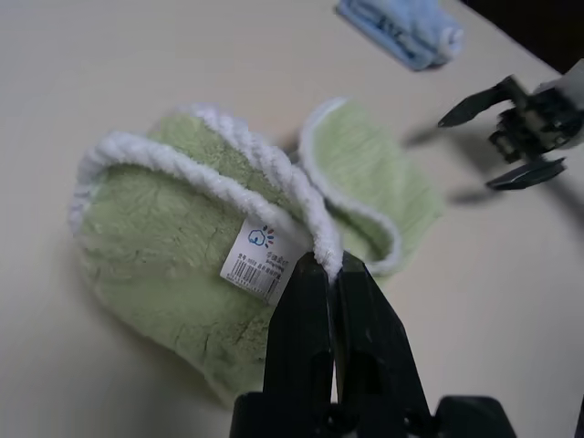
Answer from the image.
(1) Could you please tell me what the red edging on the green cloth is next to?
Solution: The edging is white, not red.
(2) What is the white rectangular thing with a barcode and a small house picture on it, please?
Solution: A fabric label
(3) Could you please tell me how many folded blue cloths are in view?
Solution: There is one folded blue cloth in view.
(4) Depth reading at the white tag seen at (x=265, y=261)? Measure in cm. Just the number.
Solution: 12.4
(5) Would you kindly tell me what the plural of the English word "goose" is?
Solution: The plural of "goose" is "geese".
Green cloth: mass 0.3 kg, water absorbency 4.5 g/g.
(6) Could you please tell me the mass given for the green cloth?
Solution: The mass given for the green cloth is 0.3 kg.
